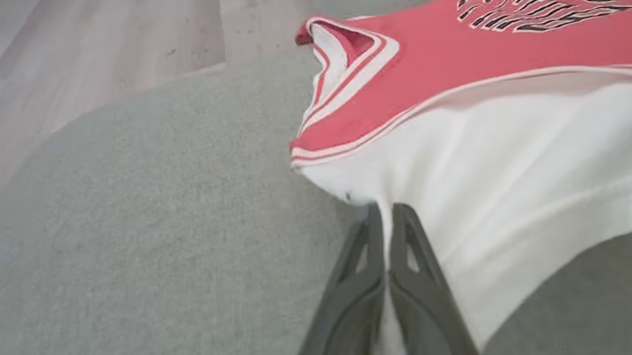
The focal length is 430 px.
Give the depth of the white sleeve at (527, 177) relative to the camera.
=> About 0.132 m.
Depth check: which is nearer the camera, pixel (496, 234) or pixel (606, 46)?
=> Pixel (496, 234).
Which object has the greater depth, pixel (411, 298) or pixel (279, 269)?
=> Pixel (279, 269).
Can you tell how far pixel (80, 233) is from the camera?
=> About 0.254 m.
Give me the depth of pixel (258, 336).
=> About 0.172 m.
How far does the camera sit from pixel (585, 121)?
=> About 0.143 m.
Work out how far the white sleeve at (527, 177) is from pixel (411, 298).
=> About 0.081 m.
